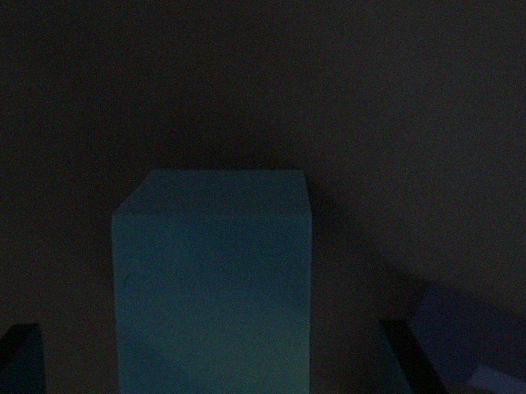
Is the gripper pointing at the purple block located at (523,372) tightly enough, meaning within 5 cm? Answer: no
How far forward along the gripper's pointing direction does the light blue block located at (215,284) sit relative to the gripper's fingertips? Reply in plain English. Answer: Close to 0.8 cm.
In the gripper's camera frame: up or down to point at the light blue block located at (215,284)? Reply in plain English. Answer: That's a move up.
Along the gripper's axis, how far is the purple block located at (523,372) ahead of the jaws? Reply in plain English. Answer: The purple block located at (523,372): 1.1 cm.
